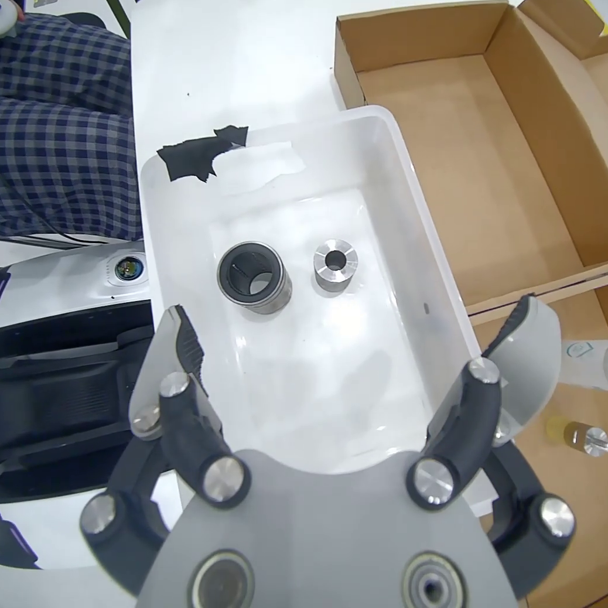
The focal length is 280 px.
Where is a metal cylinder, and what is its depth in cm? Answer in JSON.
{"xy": [253, 276], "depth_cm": 26.9}
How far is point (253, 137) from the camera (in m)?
0.206
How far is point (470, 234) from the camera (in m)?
0.298
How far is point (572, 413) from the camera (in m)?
0.266
